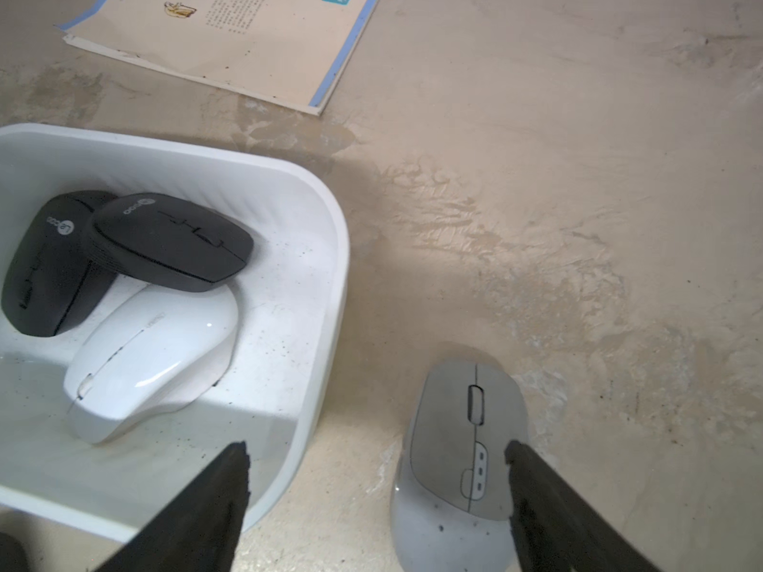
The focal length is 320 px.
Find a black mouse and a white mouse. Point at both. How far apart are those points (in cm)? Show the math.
Black mouse: at (156, 238), depth ≈ 18.8 cm
White mouse: at (156, 352), depth ≈ 18.4 cm
Gap across the image ≈ 6.1 cm
Depth gap = 18.8 − 18.4 = 0.4 cm
Straight-line distance = √(gap across the image² + depth gap²) = √(6.1² + 0.4²) = 6.1 cm
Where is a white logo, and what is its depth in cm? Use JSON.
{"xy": [64, 226], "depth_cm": 21.1}
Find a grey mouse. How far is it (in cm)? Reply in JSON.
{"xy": [451, 491], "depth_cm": 14.7}
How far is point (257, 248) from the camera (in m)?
0.231
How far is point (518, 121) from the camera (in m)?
0.246
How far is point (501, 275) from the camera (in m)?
0.214
